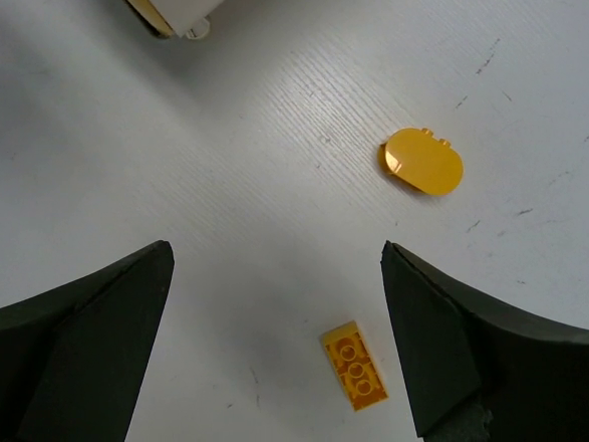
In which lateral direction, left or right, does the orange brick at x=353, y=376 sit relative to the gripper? Right
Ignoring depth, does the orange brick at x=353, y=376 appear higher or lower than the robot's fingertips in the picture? Lower
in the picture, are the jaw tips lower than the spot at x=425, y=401 No
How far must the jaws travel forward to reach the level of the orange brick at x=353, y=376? Approx. 1.4 cm
